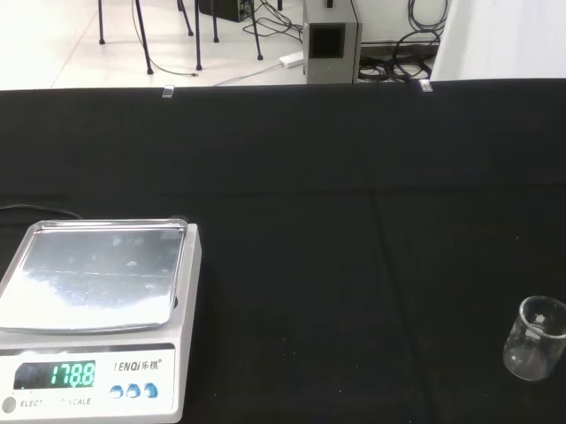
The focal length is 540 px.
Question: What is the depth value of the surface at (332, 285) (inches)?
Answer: Looks like 26.2 inches.

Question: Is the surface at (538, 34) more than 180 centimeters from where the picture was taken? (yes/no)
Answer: no

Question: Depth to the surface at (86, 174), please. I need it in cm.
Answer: It's 83.7 centimeters away.

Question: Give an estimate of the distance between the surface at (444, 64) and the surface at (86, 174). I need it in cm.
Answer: ~143.2 centimeters

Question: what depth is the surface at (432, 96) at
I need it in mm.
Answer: Approximately 1040 millimeters.

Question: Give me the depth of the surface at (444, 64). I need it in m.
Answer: 1.889 meters or so.

